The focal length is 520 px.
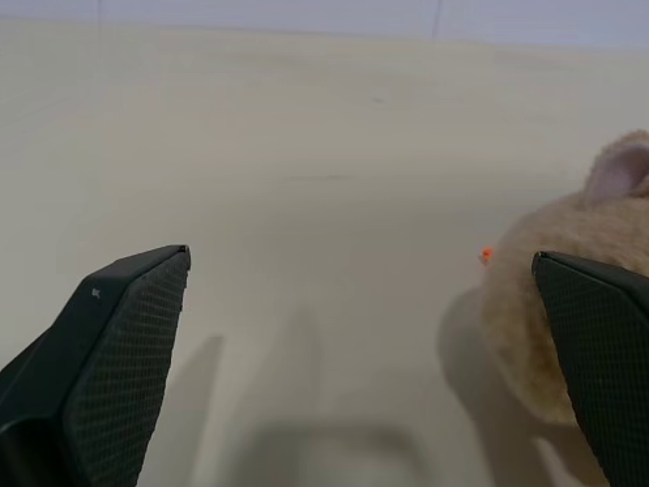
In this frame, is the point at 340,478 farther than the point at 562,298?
Yes

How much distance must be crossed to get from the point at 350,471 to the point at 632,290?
9.3 cm

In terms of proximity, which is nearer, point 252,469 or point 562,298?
point 562,298

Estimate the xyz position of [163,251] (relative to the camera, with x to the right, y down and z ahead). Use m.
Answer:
(-0.030, 0.001, 0.096)

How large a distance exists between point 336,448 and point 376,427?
1.5 cm

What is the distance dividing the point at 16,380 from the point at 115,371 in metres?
0.012

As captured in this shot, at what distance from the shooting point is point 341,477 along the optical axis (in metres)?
0.138

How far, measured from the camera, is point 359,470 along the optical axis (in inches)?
5.53

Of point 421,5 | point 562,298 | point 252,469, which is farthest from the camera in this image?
point 421,5

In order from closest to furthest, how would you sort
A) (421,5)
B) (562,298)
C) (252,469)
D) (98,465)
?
(98,465), (562,298), (252,469), (421,5)

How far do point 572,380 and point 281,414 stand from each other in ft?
0.290

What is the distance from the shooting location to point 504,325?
11.7 cm

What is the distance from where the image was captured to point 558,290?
0.097m

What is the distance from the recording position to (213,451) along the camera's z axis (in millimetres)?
140

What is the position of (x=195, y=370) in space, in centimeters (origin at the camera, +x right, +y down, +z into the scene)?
(-4.0, 4.0, 16.2)

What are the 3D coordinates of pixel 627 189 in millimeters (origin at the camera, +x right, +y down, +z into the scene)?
(74, -13, 123)

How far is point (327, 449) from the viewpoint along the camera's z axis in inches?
5.70

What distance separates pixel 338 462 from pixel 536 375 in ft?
0.197

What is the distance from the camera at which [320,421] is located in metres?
0.153

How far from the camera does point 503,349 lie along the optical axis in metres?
0.118

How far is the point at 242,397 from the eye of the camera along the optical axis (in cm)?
15.6

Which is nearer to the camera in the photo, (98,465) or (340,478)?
(98,465)

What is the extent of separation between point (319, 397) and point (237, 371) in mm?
27
